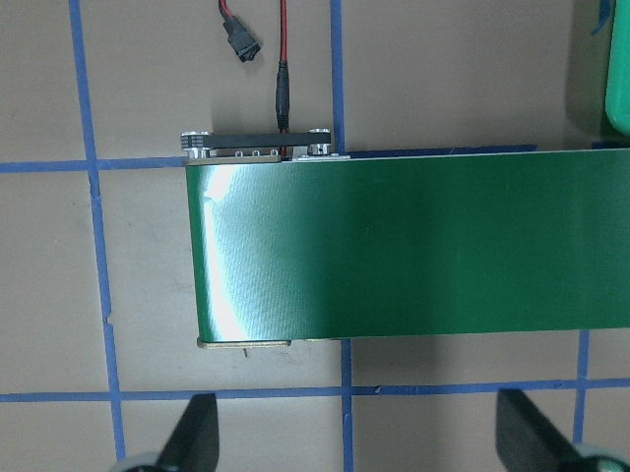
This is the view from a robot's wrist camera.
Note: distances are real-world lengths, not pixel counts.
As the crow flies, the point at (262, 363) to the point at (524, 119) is 34.8 centimeters.
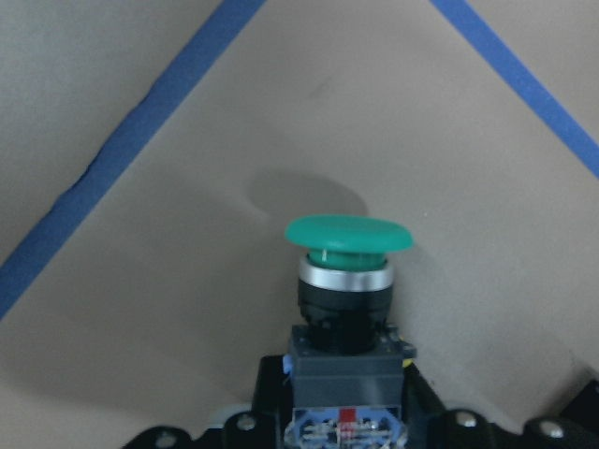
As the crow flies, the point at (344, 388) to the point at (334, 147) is 7.9 centimeters.
